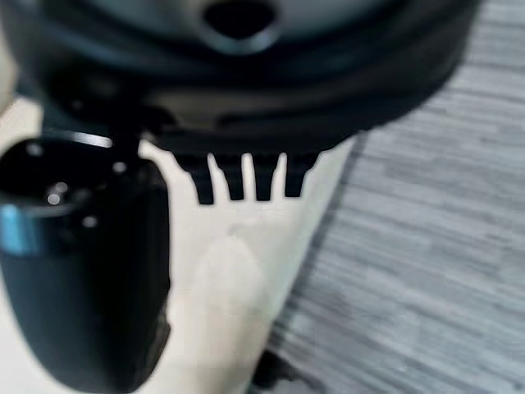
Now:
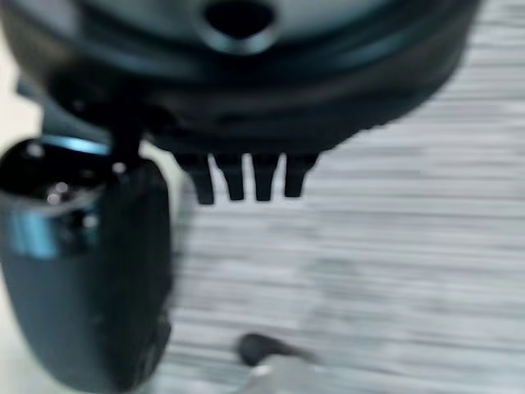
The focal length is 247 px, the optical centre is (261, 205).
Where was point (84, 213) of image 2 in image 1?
on the gripper
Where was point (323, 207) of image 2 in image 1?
[505, 236]
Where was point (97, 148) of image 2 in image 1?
moved
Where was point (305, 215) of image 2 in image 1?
[479, 239]
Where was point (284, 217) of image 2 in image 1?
[449, 235]
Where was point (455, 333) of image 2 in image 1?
out of view
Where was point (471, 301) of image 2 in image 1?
out of view
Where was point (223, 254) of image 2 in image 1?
[365, 254]
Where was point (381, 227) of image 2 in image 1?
out of view
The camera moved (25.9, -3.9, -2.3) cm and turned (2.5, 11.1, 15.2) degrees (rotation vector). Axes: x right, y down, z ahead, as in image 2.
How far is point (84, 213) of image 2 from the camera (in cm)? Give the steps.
Match in image 1: it moves with the camera, so can't triangulate
Depth by eye ≈ 6.0 cm
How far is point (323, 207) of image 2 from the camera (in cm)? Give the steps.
Match in image 1: (505, 236)
Lens distortion: small
Corrected for the turn = (505, 236) rotated by (-2.5, -11.1, -15.2) degrees = (426, 192)
Disparity in x = 426 − 323 = 103 px
Pixels from centre = 426 − 261 = 165 px
Depth = (focal length × move right − pixels from centre × move ahead) ÷ disparity = (247 × 25.9 − 165 × (-2.3)) ÷ 103 = (6397.3 − (-379.5)) ÷ 103 = 6776.8 ÷ 103 = 65.8 cm
